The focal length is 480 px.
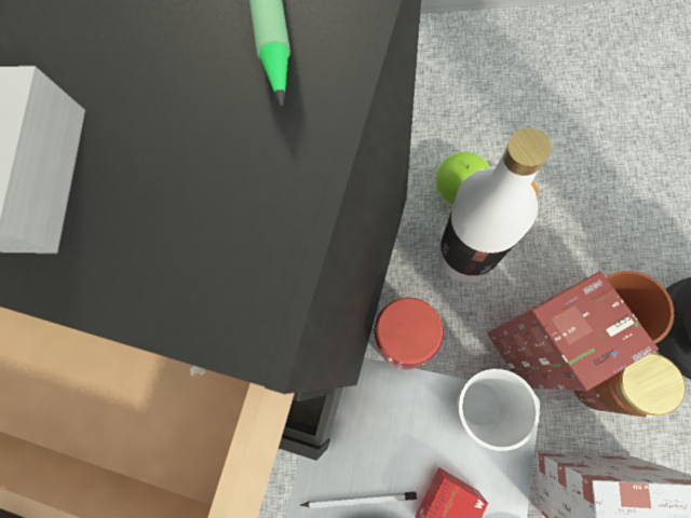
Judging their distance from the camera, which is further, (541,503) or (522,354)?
(541,503)

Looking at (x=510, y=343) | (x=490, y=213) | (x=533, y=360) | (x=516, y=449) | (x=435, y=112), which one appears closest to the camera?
(x=490, y=213)

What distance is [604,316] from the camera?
0.401m

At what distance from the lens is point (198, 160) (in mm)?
233

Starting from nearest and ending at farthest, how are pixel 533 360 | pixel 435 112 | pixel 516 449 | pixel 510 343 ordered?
pixel 533 360 < pixel 510 343 < pixel 516 449 < pixel 435 112

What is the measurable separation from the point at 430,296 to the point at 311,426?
222 mm

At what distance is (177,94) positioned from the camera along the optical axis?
0.244 metres

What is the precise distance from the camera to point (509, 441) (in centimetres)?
48.4

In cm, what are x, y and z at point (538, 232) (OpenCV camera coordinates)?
(25.5, -3.5, 63.1)

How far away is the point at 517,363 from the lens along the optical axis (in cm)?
54.1

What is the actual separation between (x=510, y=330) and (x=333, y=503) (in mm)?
292

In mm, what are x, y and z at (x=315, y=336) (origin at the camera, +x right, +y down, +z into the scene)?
(-15, 39, 240)

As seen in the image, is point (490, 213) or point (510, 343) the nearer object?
point (490, 213)

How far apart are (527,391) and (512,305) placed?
14.8 cm

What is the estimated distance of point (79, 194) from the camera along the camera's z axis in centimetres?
23.5

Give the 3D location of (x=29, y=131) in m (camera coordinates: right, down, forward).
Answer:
(-0.139, -0.056, 0.210)

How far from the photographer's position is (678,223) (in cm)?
61.6

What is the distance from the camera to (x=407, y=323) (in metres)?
0.471

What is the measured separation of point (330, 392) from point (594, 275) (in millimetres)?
263

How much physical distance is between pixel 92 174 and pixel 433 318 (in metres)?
0.331

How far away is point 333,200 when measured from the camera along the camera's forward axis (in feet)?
0.723

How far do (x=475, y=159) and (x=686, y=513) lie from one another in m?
0.410

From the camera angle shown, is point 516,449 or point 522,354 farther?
point 516,449
